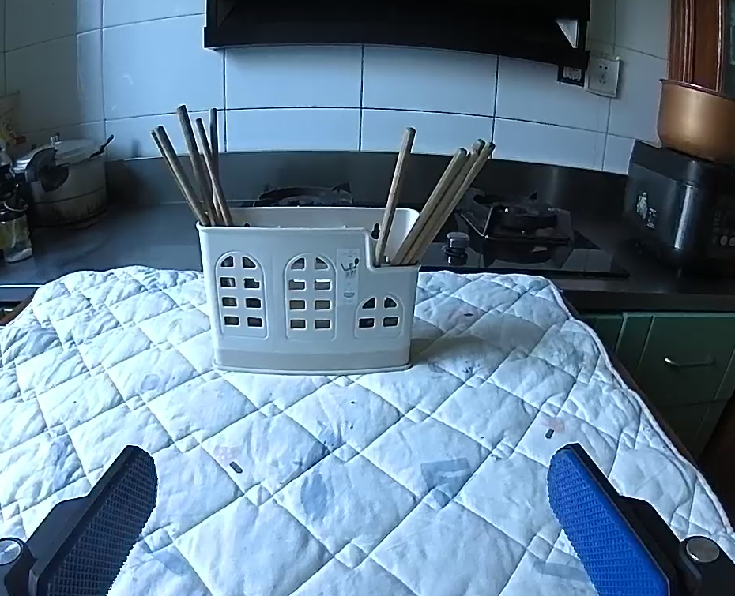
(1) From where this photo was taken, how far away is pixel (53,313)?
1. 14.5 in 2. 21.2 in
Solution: 2. 21.2 in
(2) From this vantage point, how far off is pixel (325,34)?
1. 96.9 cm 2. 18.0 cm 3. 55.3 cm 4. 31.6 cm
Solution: 1. 96.9 cm
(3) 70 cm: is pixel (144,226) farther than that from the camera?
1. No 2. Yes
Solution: 2. Yes
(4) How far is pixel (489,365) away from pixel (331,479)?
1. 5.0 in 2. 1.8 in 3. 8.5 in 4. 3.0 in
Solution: 3. 8.5 in
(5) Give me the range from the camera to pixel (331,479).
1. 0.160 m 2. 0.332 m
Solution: 2. 0.332 m
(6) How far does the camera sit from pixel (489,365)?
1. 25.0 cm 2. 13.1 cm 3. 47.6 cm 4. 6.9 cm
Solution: 3. 47.6 cm
